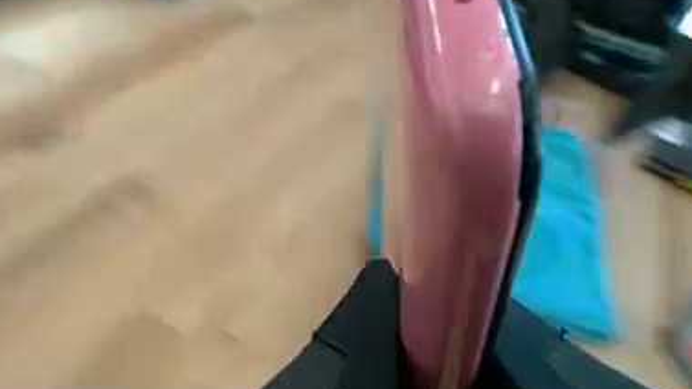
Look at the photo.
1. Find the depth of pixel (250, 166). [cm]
Roughly 36.5 cm.
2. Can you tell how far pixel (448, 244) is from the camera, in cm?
Somewhere near 6.1 cm.
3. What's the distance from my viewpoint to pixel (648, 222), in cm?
It's 45.7 cm away.
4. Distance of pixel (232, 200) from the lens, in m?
The depth is 0.336 m.
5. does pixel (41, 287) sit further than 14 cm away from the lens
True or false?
True
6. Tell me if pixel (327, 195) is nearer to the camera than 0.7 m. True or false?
True
